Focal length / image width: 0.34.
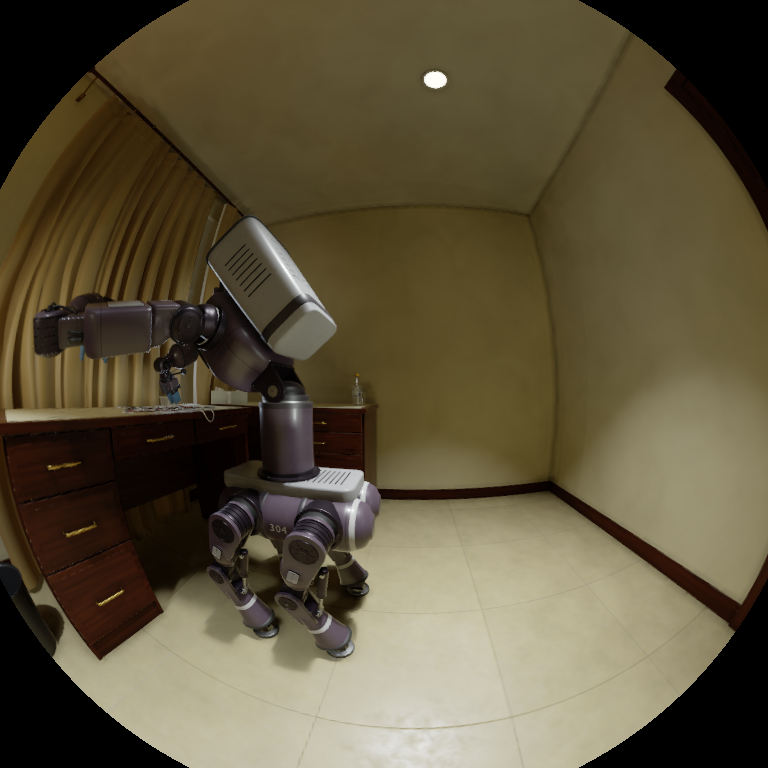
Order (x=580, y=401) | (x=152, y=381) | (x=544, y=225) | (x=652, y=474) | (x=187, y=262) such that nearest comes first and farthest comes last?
(x=652, y=474)
(x=152, y=381)
(x=187, y=262)
(x=580, y=401)
(x=544, y=225)

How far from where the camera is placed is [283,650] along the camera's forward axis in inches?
18.51

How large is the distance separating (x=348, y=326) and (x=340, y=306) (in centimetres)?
18.7

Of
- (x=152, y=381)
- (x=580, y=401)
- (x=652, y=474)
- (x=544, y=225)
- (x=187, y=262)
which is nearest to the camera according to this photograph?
(x=652, y=474)

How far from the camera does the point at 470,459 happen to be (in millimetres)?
1862

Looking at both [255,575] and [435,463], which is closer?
[255,575]

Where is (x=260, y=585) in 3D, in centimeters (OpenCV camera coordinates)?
(-53.4, 87.1, 79.2)

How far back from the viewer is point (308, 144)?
1203 mm

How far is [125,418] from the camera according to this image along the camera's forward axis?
50.8cm

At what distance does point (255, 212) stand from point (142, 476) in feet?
7.73

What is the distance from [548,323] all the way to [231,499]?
2335 mm

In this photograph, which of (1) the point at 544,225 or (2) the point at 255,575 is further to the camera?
(1) the point at 544,225

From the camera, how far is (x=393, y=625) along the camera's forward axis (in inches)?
25.35

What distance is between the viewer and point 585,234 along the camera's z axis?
1.15 m

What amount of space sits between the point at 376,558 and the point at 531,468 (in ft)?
4.71

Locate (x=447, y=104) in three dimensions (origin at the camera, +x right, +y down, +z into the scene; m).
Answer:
(0.381, -1.678, 0.865)

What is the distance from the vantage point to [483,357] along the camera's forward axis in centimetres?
187.9

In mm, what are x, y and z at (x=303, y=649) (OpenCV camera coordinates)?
(-261, 861, 493)

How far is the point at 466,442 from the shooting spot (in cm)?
187.0

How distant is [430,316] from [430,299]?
0.14 metres

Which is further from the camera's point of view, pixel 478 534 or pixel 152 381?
pixel 478 534

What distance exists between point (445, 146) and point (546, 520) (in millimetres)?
2630

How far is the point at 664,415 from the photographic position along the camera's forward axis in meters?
0.68
